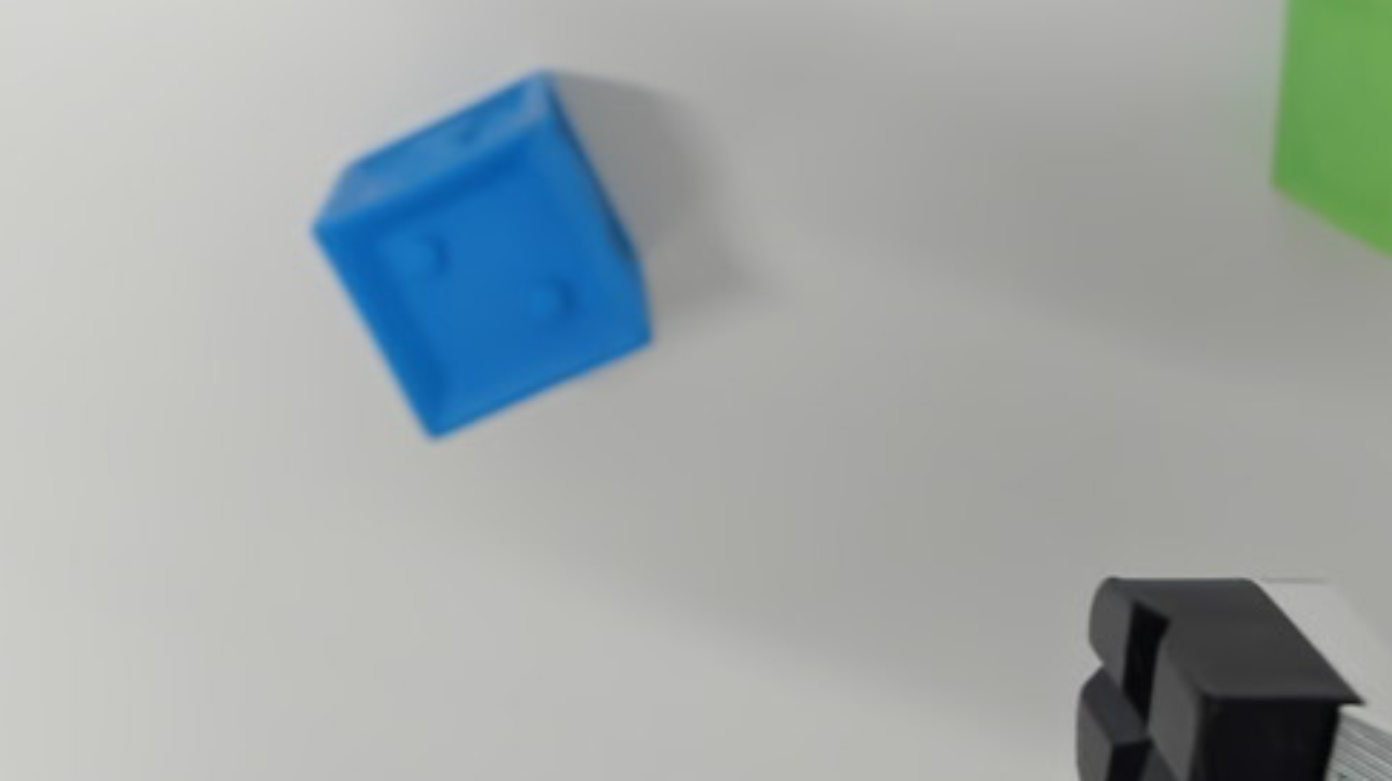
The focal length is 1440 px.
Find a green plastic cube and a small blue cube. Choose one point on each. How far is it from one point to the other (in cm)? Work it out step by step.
Green plastic cube: at (1356, 135), depth ~ 30.4 cm
Small blue cube: at (478, 250), depth ~ 29.3 cm
Difference across the image ~ 18.4 cm
Depth difference = 30.4 - 29.3 = 1.1 cm
Total distance = sqrt(difference across the image**2 + depth difference**2) = sqrt(18.4**2 + 1.1**2) = 18.4 cm
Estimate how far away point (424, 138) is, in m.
0.327
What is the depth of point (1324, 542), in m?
0.363
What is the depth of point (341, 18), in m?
0.332
